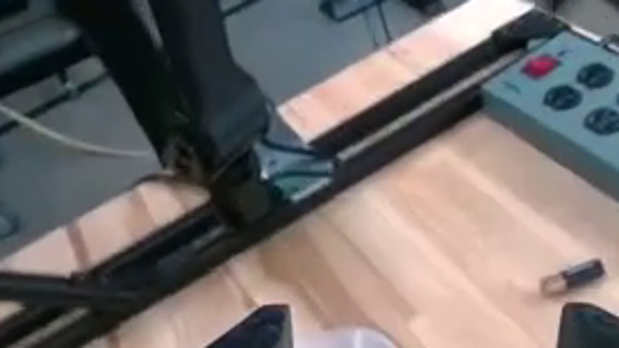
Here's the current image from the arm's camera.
### What is the distance between the camera and pixel (162, 205)?
Approximately 800 mm.

### What is the distance between the camera and pixel (226, 174)?
Approximately 676 mm.

### What is the distance between the camera and pixel (240, 312)?
Approximately 649 mm.

### What is the distance between the camera and pixel (463, 278)?
Approximately 595 mm.

### What is the distance between the camera and pixel (278, 32)?
Approximately 2912 mm.

### What is the distance between the camera and pixel (23, 226)?
Approximately 2420 mm.

### So how far away from us is pixel (394, 103) in this picture?
Looks like 777 mm.

